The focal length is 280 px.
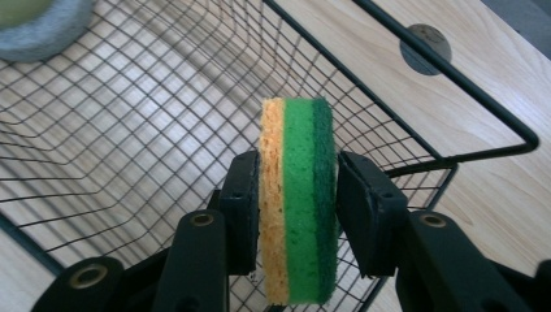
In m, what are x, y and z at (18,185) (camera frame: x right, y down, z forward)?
(-0.159, 0.018, 0.174)

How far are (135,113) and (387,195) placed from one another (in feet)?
0.579

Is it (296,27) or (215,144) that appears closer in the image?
(296,27)

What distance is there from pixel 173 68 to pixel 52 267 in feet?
0.478

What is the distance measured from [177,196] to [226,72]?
96 millimetres

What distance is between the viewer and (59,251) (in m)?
0.170

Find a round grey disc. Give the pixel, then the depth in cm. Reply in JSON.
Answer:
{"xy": [437, 42], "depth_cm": 25.2}

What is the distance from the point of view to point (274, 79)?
0.699ft

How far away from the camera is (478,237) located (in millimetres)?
215

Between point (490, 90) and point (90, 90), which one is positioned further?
point (490, 90)

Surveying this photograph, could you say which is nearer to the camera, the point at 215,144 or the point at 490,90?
the point at 215,144

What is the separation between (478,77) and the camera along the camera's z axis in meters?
0.246

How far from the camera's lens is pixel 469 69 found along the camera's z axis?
0.246 meters

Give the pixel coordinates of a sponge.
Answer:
[295,195]

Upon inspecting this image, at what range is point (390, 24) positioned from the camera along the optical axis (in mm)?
93

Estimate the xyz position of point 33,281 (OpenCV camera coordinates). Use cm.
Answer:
(-14.2, 7.4, 16.5)

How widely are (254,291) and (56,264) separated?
0.116 m

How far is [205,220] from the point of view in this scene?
0.235 ft

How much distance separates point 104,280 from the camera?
2.14 inches
